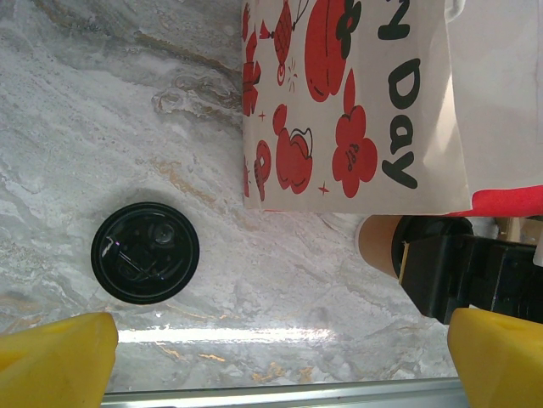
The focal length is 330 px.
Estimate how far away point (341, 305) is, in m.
0.388
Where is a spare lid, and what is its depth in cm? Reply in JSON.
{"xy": [145, 253], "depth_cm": 30.6}
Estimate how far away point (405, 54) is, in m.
0.109
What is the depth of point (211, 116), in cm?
33.3
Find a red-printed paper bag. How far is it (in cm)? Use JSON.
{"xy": [339, 102], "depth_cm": 15.3}
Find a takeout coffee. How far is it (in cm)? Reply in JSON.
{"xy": [377, 245], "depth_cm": 34.1}
